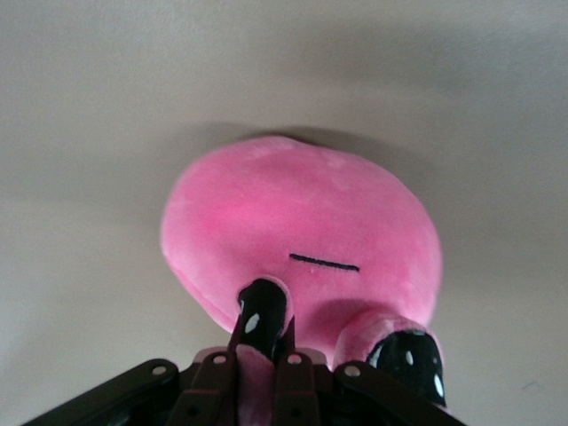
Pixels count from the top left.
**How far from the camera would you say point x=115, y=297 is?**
roughly 36.1 cm

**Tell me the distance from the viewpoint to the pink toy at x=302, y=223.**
roughly 19.2 cm

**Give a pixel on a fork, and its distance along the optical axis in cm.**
I can't see the fork here.

